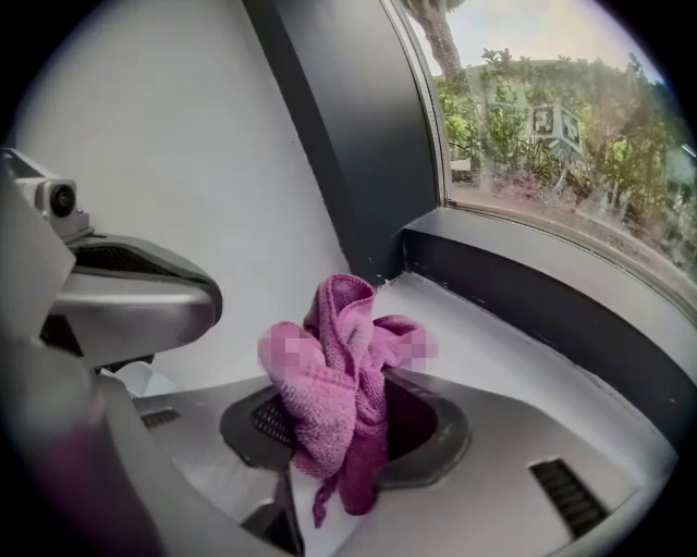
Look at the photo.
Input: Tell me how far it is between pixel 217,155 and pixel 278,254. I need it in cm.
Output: Approx. 9.8 cm
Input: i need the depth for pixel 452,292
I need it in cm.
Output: Approx. 13.8 cm
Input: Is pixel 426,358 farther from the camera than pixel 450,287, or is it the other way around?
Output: Pixel 450,287
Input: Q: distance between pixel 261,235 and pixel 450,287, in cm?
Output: Approx. 17.5 cm
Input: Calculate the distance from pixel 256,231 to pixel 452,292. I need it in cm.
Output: Approx. 18.3 cm
